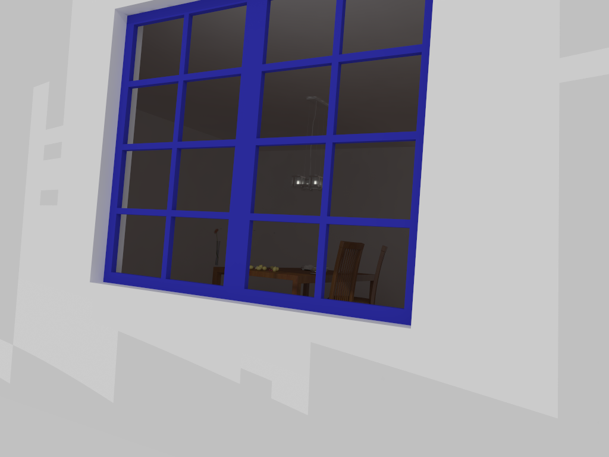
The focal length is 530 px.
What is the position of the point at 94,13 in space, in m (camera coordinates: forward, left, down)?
(2.84, 1.13, -1.16)

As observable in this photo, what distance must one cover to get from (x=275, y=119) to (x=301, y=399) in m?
4.78

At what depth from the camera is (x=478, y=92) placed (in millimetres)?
1816

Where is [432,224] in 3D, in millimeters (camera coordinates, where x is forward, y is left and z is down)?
(1862, -450, -14)

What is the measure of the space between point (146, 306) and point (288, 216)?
0.84 meters

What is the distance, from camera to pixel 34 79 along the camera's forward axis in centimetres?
306

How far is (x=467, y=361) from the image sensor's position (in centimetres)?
177

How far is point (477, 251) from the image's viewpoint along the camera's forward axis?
5.84 feet

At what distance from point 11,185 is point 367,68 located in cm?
280

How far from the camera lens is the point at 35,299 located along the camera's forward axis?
9.54 ft

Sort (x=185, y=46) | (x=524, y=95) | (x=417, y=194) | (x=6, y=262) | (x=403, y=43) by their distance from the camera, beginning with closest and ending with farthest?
(x=524, y=95) → (x=417, y=194) → (x=185, y=46) → (x=6, y=262) → (x=403, y=43)

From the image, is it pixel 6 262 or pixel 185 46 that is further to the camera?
pixel 6 262

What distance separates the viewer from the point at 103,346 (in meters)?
2.62

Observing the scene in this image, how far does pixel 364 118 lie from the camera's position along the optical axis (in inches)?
236

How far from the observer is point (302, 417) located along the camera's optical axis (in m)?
2.06

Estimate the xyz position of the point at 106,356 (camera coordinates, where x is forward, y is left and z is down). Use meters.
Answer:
(2.61, 0.98, 0.63)

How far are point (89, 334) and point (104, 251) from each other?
431 millimetres

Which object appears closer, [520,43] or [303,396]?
[520,43]

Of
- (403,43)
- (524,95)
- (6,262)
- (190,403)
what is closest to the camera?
(524,95)

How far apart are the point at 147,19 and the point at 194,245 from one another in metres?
4.90

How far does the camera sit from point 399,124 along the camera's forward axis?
242 inches

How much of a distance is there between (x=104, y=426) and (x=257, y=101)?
1.73 meters

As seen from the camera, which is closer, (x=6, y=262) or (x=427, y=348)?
(x=427, y=348)
